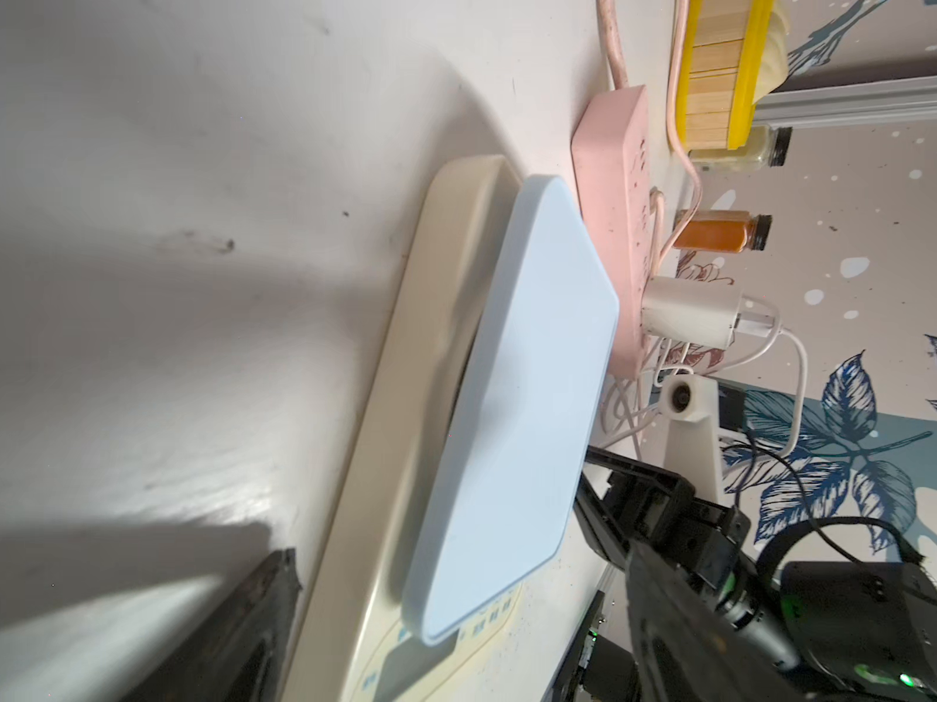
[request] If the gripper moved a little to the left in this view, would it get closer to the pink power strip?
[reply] no
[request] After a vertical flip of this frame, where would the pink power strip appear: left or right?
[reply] right
